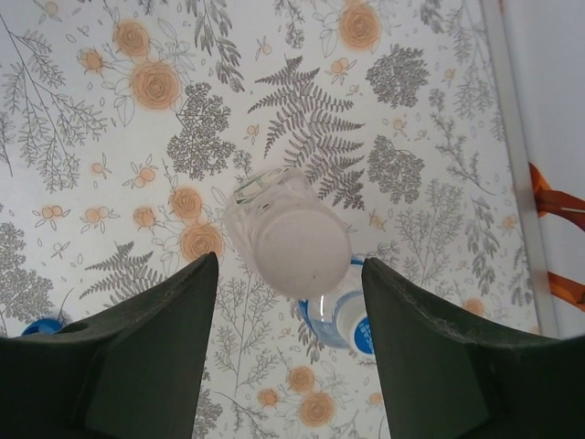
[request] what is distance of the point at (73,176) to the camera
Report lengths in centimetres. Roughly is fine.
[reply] 31 cm
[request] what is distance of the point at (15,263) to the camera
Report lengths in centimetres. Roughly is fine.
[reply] 32 cm
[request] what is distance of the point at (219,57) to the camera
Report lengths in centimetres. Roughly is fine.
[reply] 32 cm
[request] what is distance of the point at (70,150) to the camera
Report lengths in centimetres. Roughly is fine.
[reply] 31 cm
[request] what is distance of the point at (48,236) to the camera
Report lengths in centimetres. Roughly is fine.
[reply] 32 cm
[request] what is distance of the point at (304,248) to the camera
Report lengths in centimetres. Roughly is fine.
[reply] 14 cm
